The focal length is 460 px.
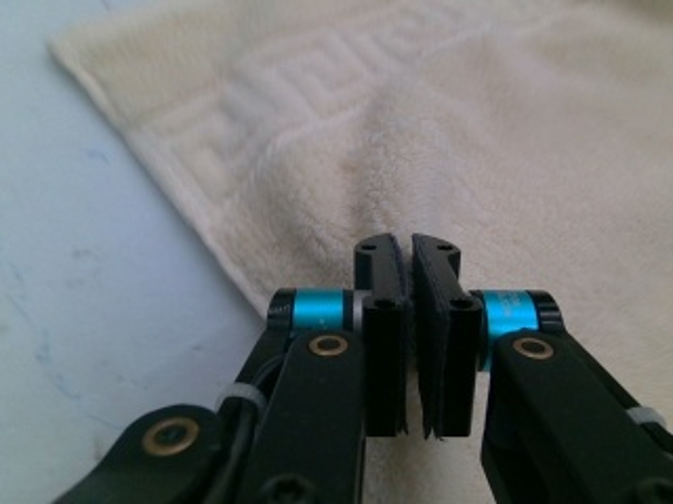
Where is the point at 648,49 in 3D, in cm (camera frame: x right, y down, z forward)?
(15.4, -10.0, 21.6)

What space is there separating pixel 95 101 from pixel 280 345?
13.0cm

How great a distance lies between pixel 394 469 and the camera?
0.094 meters

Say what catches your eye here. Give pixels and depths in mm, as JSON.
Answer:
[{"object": "towel", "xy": [543, 158], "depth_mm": 173}]

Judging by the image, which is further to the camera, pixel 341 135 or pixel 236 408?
pixel 341 135

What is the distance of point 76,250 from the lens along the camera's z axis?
0.445 ft

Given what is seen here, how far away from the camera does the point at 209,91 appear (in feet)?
0.561

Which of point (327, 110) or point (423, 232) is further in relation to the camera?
point (327, 110)

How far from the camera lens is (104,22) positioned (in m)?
0.182

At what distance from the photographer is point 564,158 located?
174 mm

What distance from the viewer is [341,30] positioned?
196 mm

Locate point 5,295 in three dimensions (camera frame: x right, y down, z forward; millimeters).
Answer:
(-90, 12, 127)

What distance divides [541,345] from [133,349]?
0.335ft

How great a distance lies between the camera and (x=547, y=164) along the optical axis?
17.2 cm

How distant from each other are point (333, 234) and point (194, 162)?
0.191 ft

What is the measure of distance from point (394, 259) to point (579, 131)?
13.2 centimetres

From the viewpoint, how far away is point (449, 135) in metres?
0.172

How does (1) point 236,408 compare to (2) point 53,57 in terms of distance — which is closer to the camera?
(1) point 236,408
